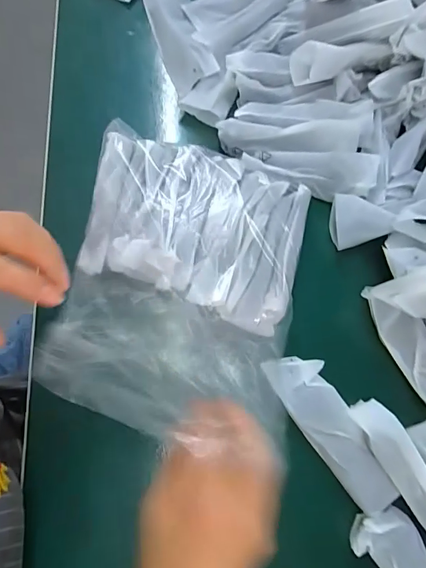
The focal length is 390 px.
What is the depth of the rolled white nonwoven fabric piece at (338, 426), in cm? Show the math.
Endpoints: (288, 357), (378, 512)
Physical size ≈ 16.3 cm
Size in the image = √((378 - 288)² + (512 - 357)²) = 179 px
Distance from the camera = focal length × physical size / size in the image = 390 × 16.3 / 179 = 35.5 cm
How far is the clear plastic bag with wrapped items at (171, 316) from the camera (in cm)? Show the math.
Endpoints: (238, 159), (152, 437)
Physical size ≈ 28.1 cm
Size in the image = √((238 - 152)² + (437 - 159)²) = 291 px
Distance from the camera = focal length × physical size / size in the image = 390 × 28.1 / 291 = 37.7 cm
